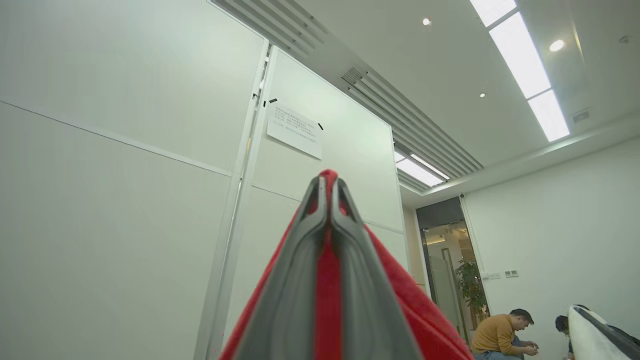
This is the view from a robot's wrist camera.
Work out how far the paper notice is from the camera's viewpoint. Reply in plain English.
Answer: Close to 1.143 m.
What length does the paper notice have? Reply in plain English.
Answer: It's 0.292 m long.
